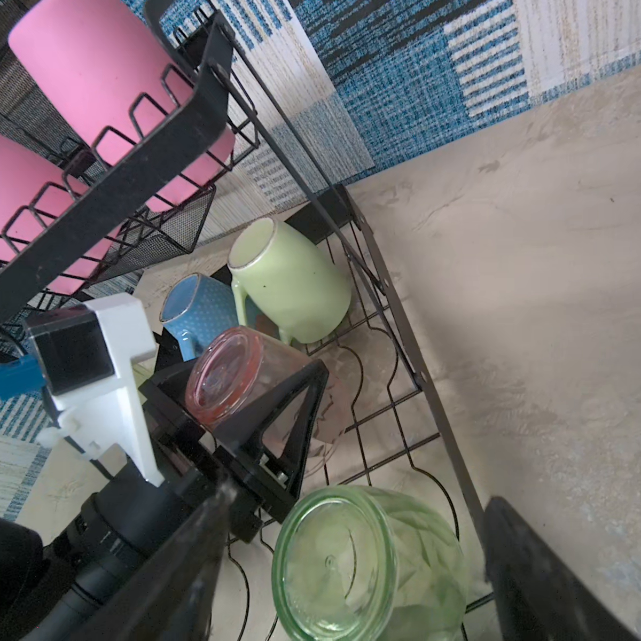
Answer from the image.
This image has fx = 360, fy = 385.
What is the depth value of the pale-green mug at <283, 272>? Roughly 0.314m
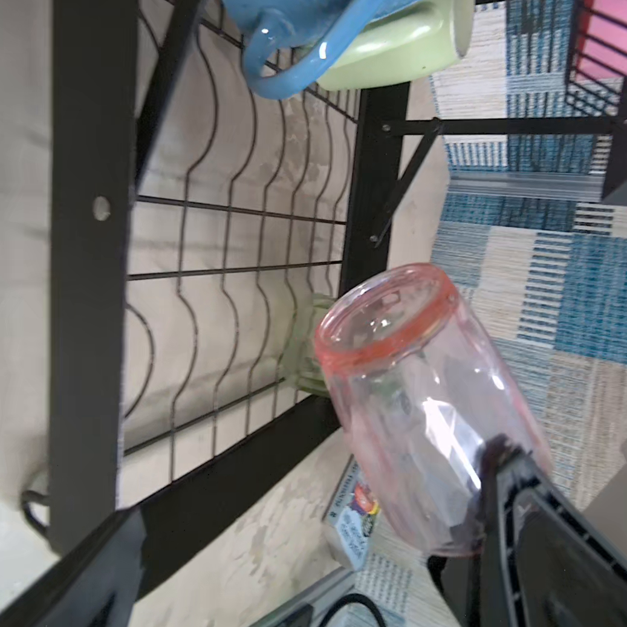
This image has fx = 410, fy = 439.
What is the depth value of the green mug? Roughly 0.251m
